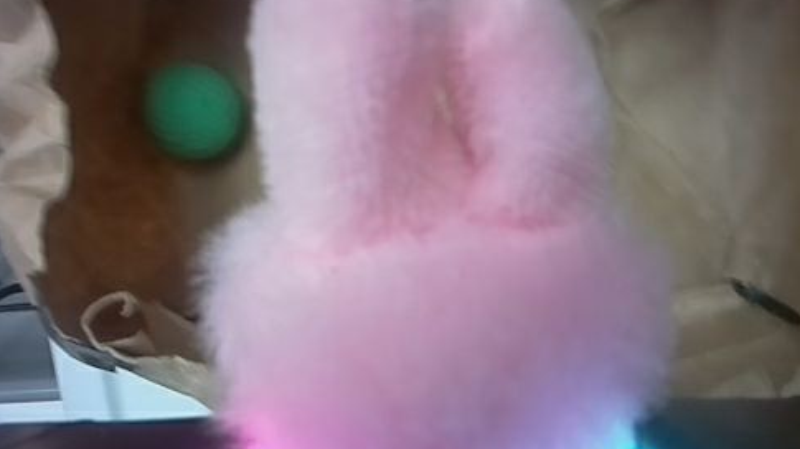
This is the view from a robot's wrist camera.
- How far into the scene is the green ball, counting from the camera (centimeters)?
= 22.4
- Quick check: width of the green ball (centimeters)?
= 3.9
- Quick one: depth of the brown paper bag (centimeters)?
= 21.4
